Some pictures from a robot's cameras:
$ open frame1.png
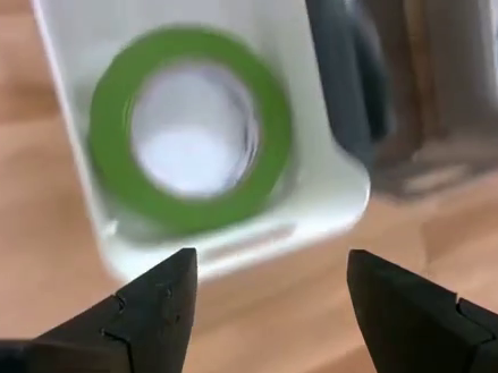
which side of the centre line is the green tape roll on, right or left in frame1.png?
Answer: Left.
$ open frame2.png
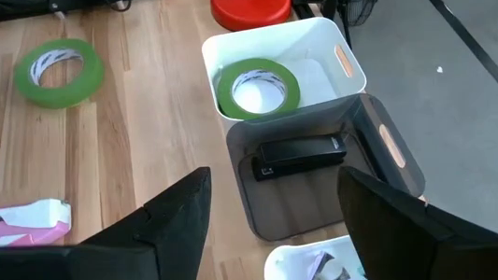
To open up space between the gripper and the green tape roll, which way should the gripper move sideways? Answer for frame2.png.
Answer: Right.
